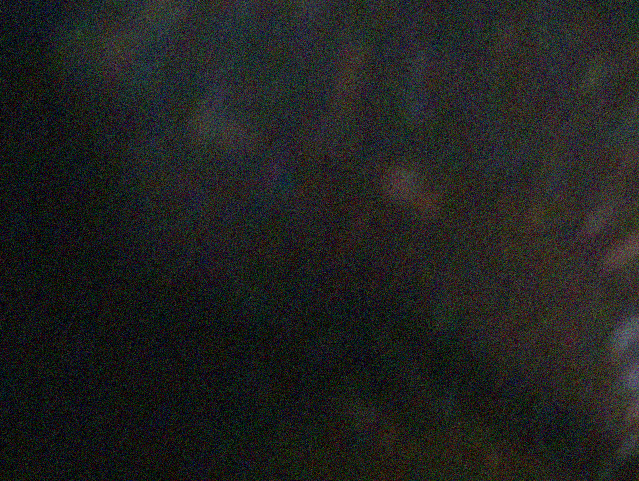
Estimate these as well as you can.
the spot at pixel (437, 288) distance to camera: 5 centimeters
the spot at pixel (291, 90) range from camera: 4 centimeters
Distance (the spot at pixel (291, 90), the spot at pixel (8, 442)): 2 centimeters
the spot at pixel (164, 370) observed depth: 4 centimeters
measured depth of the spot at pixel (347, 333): 5 centimeters
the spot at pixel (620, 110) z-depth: 4 centimeters
